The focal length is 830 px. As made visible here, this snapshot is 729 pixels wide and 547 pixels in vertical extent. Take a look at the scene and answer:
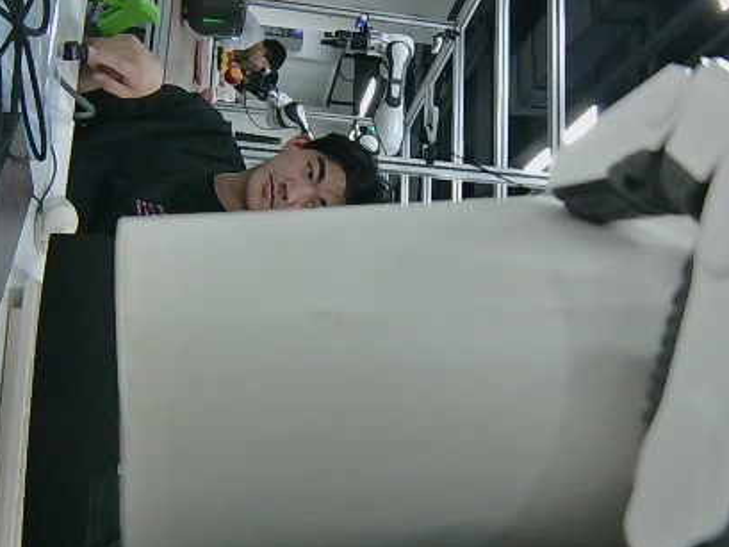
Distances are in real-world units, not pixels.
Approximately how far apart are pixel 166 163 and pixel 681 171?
1.421 m

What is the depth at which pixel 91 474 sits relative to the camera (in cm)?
61.0

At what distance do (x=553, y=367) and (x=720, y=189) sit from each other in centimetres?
3.0

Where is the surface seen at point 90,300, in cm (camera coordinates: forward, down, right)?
(62.9, 2.0, -20.6)

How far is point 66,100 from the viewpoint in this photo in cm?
111.6

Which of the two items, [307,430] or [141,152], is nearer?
[307,430]

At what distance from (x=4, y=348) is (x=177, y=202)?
22.92 inches

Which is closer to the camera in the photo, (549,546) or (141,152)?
(549,546)

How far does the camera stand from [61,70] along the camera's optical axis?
107.9cm

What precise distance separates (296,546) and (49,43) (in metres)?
0.891

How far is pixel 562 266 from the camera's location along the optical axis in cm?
11.1

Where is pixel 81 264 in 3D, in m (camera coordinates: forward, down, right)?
(0.635, -0.007, -0.215)

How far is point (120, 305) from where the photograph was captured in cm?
10.9

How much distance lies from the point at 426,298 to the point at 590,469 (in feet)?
0.100

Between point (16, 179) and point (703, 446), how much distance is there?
649 millimetres

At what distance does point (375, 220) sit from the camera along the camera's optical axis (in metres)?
0.118

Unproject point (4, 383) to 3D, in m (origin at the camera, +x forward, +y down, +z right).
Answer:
(0.900, 0.119, -0.387)

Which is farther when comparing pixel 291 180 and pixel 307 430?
pixel 291 180

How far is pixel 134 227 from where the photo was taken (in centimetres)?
11.7

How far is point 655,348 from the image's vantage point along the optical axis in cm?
10.6

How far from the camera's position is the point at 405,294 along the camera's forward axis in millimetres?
109
